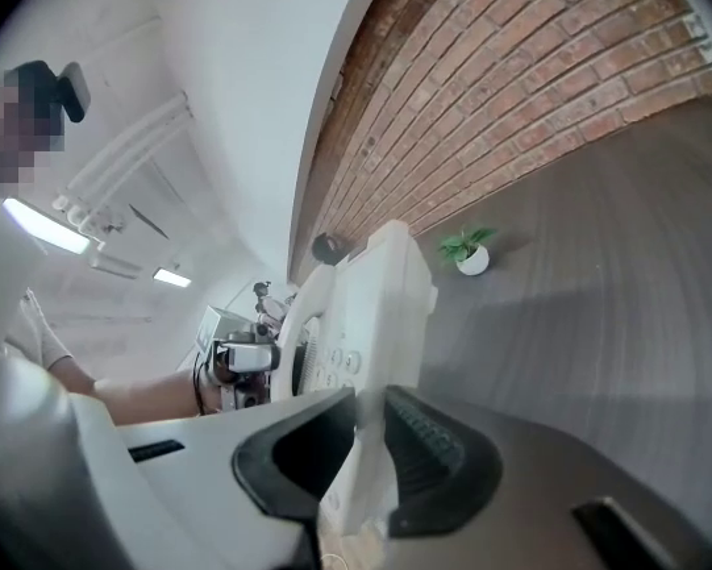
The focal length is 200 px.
sensor-to-pixel (321, 281) distance (centimetres): 19.7
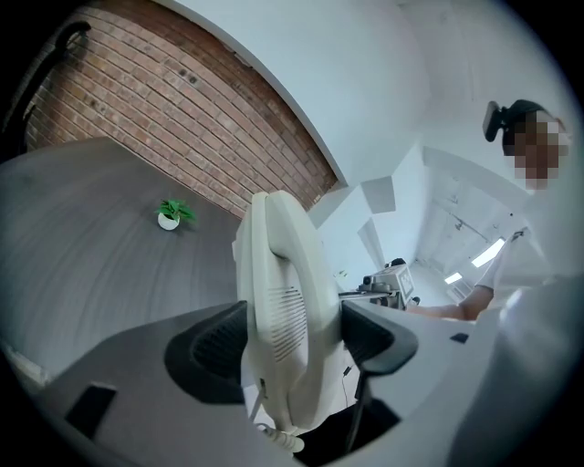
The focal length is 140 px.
sensor-to-pixel (377, 212) distance (centimetres): 108.6
